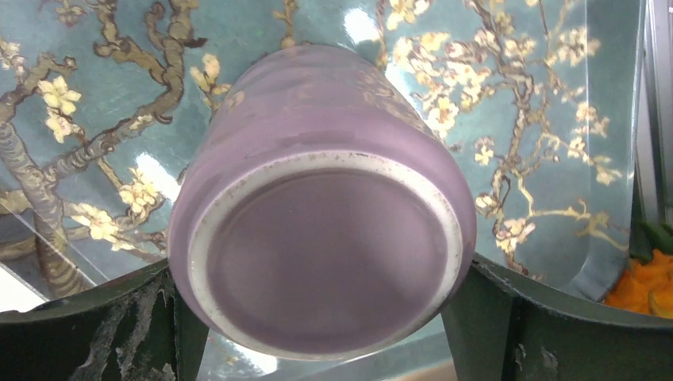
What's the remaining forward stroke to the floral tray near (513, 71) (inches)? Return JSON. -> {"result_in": 2.4}
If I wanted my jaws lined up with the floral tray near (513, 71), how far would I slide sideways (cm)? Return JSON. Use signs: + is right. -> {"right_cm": 8.4}
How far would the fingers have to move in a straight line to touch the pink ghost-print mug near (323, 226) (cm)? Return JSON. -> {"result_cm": 7.0}
